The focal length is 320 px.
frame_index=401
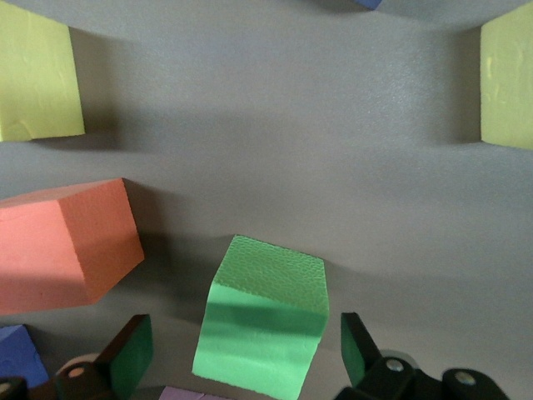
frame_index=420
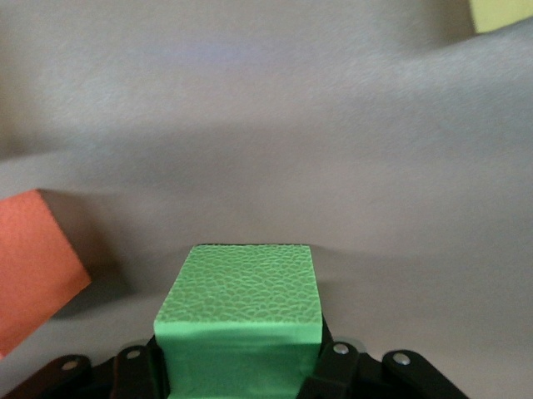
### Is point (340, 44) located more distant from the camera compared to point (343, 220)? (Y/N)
N

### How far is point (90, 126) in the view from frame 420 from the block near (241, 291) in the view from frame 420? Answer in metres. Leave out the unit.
0.110

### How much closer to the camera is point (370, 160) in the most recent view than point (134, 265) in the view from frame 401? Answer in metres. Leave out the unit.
0.057

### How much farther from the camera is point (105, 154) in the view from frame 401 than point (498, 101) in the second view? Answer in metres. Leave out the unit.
0.066

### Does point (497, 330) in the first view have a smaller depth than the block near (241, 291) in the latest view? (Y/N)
N

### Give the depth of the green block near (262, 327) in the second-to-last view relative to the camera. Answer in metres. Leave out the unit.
0.159

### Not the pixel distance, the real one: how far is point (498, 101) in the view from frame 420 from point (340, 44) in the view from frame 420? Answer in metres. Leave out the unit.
0.076

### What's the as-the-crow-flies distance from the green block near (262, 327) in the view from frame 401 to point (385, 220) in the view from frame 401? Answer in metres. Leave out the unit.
0.101

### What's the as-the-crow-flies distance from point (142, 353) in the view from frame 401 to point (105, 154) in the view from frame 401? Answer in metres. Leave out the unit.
0.131

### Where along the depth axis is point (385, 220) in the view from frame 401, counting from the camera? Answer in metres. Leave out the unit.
0.204

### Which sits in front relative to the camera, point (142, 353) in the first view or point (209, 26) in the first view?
point (142, 353) in the first view

